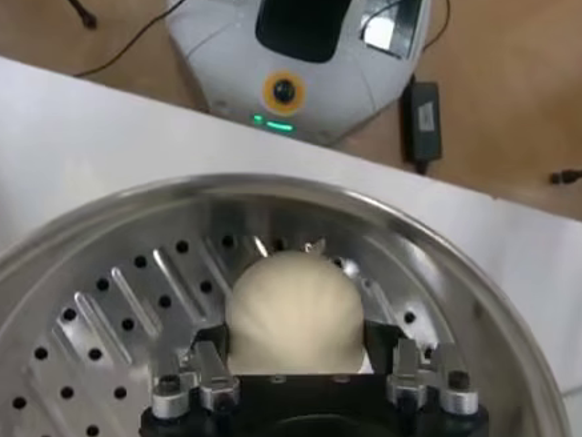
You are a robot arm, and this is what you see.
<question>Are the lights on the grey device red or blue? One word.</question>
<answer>Green</answer>
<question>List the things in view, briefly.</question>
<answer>Gripper, cream rounded object, perforated metal pan, white surface, grey device, cables, black adapter</answer>
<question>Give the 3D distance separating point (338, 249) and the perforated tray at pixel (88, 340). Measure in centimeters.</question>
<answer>14.2</answer>
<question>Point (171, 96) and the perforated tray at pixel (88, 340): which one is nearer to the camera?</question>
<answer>perforated tray at pixel (88, 340)</answer>
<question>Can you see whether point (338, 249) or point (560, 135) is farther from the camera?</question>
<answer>point (560, 135)</answer>
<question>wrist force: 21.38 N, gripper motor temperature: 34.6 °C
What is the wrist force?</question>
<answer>The wrist force is 21.38 N.</answer>
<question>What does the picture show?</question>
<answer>A gripper holds a rounded cream-coloured object over a perforated metal pan on a white surface, with a grey and white device with green lights beyond it.</answer>
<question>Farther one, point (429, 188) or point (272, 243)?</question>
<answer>point (429, 188)</answer>
